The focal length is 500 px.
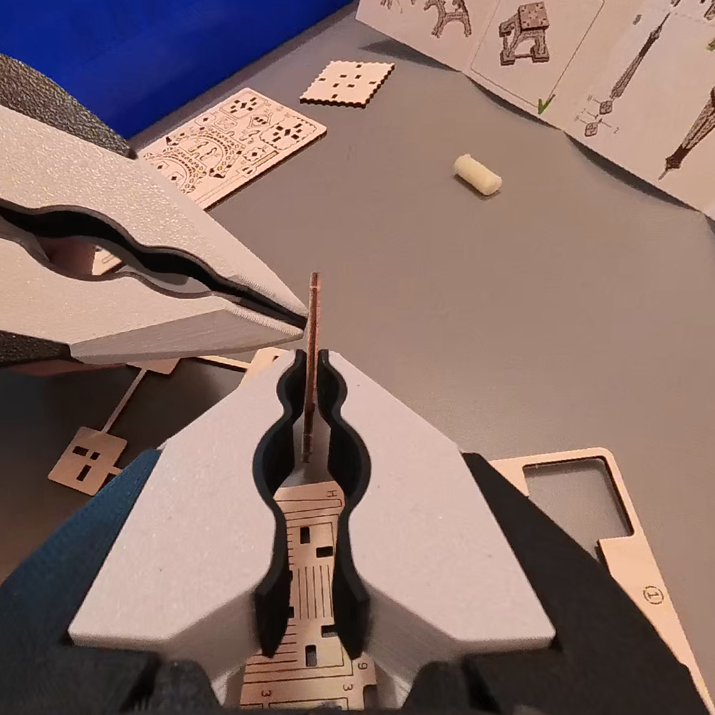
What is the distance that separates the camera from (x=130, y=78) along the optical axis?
0.324m

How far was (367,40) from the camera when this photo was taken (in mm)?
378

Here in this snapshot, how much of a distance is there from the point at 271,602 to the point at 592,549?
0.403ft

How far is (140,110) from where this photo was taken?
0.340 meters

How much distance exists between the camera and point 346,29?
393 millimetres

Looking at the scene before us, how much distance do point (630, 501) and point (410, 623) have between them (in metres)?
0.122

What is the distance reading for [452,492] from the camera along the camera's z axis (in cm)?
8.6

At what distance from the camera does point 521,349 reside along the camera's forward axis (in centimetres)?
20.4

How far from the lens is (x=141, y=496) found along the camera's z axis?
0.260 ft

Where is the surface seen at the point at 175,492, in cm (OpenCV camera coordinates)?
(-3.1, 2.3, 8.0)

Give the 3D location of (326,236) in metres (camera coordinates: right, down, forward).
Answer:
(-0.018, -0.059, 0.259)

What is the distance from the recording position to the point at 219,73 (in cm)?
36.9

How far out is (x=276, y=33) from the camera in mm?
385

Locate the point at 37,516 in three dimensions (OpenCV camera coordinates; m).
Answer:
(-0.126, 0.062, 0.181)
